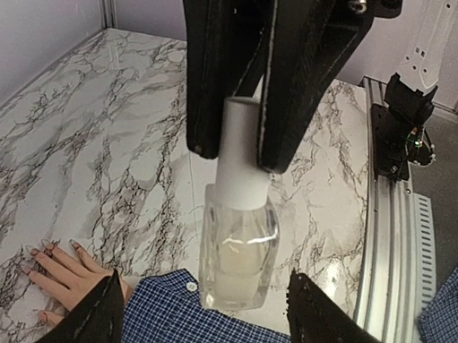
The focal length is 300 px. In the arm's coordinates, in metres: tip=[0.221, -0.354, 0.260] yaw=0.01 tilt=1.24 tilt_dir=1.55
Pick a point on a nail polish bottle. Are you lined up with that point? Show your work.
Nail polish bottle: pixel (239, 253)
Where the gripper would land if it went straight down: (205, 291)
Offset right in the image ~ 0.010 m
Offset up in the image ~ 0.007 m
Image right, in the arm's axes = (cos(yaw), sin(yaw)) = (cos(0.01), sin(0.01)) = (1.000, 0.010)
Image up, in the arm's axes = (-sin(yaw), cos(yaw)) = (-0.010, 1.000)
Move = offset right * image right + offset up * image up = 0.010 * (1.000, 0.010) + 0.007 * (-0.010, 1.000) = (0.010, 0.007) m
Goal = tip + move = (0.221, -0.354) + (0.010, 0.007) = (0.231, -0.347) m
Length of the move = sqrt(0.010**2 + 0.007**2) = 0.012 m
Lined up (within 0.02 m)? 0.012 < 0.02, so yes
